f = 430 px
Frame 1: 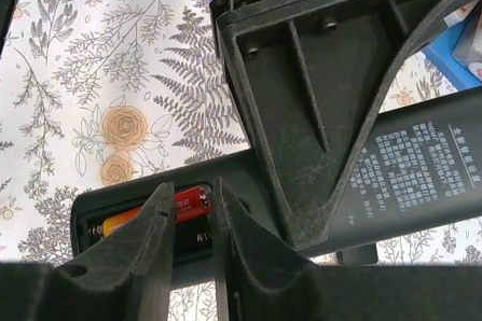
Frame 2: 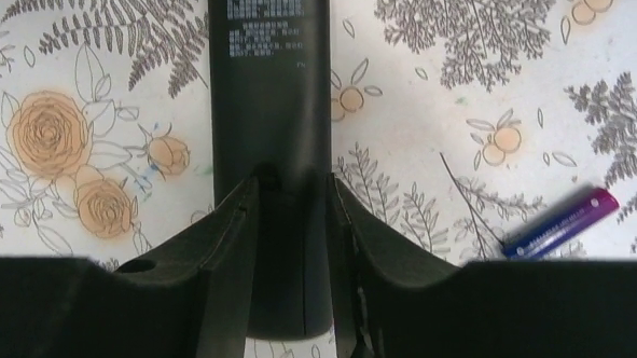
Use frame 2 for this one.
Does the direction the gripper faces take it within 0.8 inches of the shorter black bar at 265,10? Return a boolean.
false
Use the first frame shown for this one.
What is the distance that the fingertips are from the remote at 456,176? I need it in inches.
3.7 inches.
